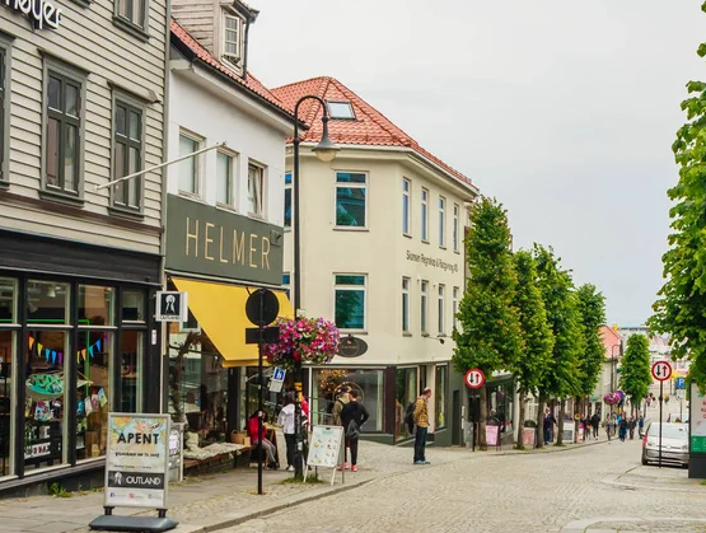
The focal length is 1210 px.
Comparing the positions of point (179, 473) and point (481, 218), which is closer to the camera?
point (179, 473)

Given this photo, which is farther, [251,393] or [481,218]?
[481,218]

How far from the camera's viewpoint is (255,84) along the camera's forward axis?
28601mm

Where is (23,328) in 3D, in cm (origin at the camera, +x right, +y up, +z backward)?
(-449, -85, -1644)

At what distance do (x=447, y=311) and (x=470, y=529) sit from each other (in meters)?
32.9

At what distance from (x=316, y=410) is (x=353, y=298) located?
4.00m

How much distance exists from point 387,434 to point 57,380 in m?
23.1

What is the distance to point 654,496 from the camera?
882 inches

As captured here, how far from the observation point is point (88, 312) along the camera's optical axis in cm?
1858

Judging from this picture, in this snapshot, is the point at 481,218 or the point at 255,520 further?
the point at 481,218

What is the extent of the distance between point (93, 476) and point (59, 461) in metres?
1.01

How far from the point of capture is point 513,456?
138ft

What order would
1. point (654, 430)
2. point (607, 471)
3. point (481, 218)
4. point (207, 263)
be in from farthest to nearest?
point (481, 218) > point (654, 430) > point (607, 471) > point (207, 263)

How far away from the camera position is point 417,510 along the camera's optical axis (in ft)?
58.0

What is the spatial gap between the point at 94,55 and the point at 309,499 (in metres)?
7.66

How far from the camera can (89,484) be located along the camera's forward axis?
18464mm

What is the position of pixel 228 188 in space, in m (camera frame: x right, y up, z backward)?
(-2.57, 1.60, -24.92)

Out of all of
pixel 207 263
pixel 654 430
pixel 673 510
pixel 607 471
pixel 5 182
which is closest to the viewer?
pixel 5 182

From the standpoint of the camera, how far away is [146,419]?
45.5 ft

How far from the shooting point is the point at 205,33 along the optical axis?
2530cm

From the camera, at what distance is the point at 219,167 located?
2437cm

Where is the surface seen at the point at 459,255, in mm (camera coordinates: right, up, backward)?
(4432, 475, -50187)

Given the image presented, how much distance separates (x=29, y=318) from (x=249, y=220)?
9.39 m
